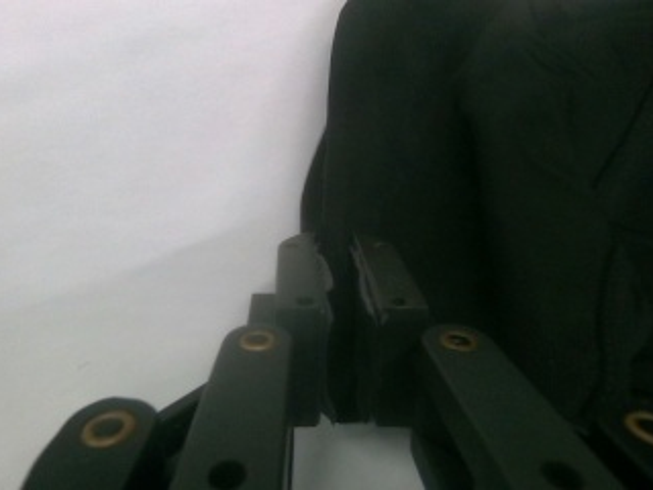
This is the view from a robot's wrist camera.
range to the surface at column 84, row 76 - 12.2 cm
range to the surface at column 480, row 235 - 12.2 cm
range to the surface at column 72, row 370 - 9.6 cm
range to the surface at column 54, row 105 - 11.6 cm
